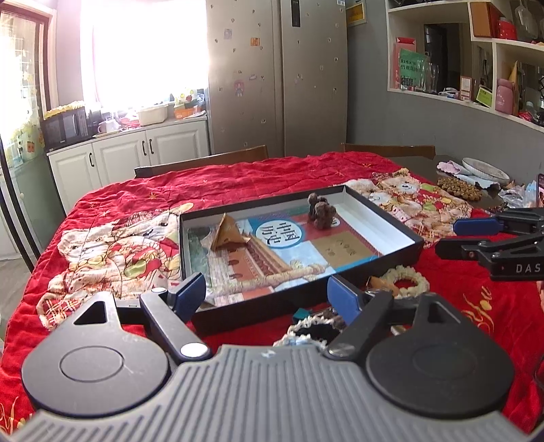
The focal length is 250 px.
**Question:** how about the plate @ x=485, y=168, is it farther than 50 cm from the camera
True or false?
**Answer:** true

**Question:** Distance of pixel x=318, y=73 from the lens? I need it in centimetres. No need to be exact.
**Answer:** 142

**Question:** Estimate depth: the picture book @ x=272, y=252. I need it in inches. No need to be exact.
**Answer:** 14

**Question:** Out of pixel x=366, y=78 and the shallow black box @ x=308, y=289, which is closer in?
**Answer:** shallow black box @ x=308, y=289

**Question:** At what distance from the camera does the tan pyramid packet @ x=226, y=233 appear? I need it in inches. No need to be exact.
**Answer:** 14

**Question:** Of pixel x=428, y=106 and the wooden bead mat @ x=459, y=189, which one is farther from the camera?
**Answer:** pixel x=428, y=106

